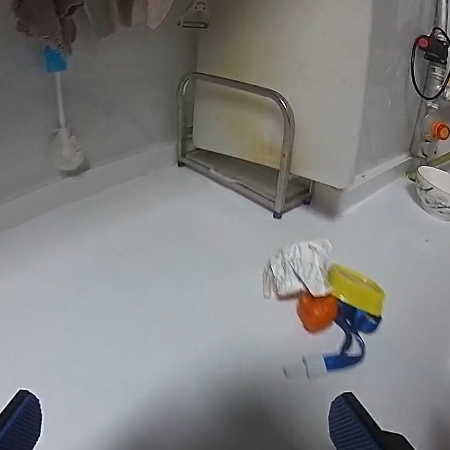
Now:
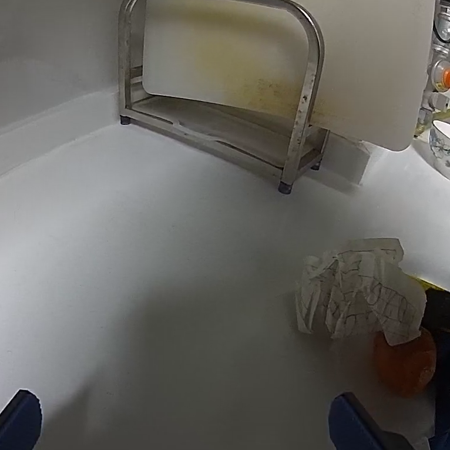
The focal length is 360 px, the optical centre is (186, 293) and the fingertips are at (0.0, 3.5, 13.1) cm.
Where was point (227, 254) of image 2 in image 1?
[226, 251]
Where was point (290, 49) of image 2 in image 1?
[277, 120]
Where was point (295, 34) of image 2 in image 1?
[278, 112]
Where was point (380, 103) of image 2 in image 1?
[331, 157]
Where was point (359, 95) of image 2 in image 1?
[318, 152]
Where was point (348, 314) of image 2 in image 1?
[286, 280]
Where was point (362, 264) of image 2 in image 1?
[297, 251]
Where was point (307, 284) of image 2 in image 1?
[268, 266]
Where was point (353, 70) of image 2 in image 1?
[314, 135]
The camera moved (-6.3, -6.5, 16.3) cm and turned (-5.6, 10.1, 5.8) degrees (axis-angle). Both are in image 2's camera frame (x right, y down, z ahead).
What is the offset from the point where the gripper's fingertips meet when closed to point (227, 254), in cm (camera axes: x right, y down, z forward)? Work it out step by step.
In image 1: (226, 251)
Lens distortion: small
Corrected for the turn = (226, 251) rotated by (5.6, -10.1, -5.8) degrees = (156, 214)
Shift in x = 156 − 227 = -71 px
Pixels from centre = 156 − 186 = -30 px
Depth = (focal length × move right − pixels from centre × move ahead) / shift = (360 × (-6.3) − (-30) × 16.3) / (-71) = (-2268 − (-489)) / (-71) = -1779 / (-71) = 25.1 cm
Right of the camera = (x − centre x) × depth / focal length = (227 − 186) × 25.1 / 360 = 2.9 cm
Down from the camera = (y − centre y) × depth / focal length = (254 − 293) × 25.1 / 360 = -2.7 cm
From the fingertips = (right, down, depth) − fingertips = (2.9, -2.7, 25.1) − (0.0, 3.5, 13.1) = (2.9, -6.2, 12.0) cm
Between the fingers? no
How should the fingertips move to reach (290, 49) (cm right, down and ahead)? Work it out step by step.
In image 1: (277, 120)
Lens distortion: too large to triangulate
Depth by eye ≈ 22.5 cm
Right of the camera ≈ 8.1 cm
Down from the camera ≈ -19.1 cm
From the fingertips = (right, down, depth) − fingertips = (8.1, -19.1, 22.5) − (0.0, 3.5, 13.1) = (8.1, -22.6, 9.4) cm
Between the fingers? no
